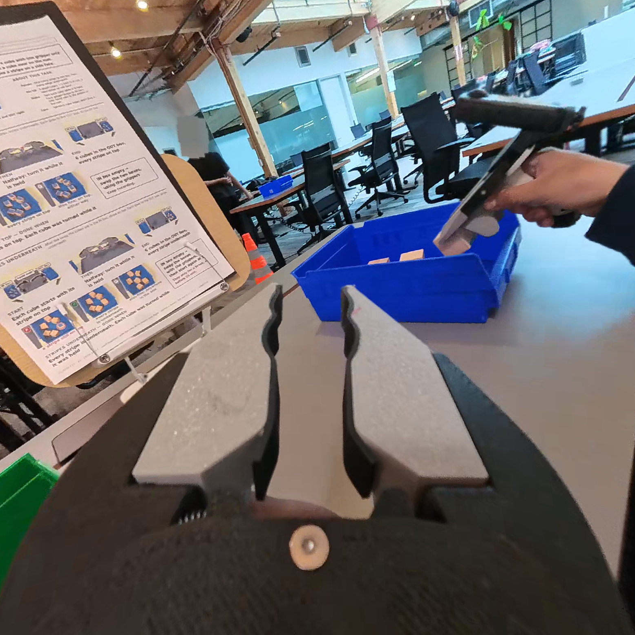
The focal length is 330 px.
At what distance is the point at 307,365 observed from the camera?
1.562 ft

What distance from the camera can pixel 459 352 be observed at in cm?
38.7

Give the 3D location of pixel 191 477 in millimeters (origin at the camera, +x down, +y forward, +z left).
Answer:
(31, 63, 24)

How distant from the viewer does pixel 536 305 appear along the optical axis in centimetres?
40.9

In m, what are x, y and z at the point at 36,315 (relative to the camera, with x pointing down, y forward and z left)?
(-0.002, 0.404, 0.349)

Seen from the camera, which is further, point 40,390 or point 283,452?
point 40,390

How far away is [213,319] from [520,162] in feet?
2.136

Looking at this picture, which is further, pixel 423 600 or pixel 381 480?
pixel 381 480

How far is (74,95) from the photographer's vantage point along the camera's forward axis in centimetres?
45.9

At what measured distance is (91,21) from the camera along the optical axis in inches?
165.23

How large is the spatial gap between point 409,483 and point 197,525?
39 mm

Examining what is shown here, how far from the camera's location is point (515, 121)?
1.210ft

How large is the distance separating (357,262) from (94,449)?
0.638 meters

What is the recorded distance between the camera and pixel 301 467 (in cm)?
32.6

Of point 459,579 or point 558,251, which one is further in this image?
point 558,251

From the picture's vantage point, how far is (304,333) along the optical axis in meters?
0.565

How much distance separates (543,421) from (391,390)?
0.270 meters

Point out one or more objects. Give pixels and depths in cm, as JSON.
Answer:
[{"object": "grey table", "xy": [537, 350], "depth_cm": 34.8}]
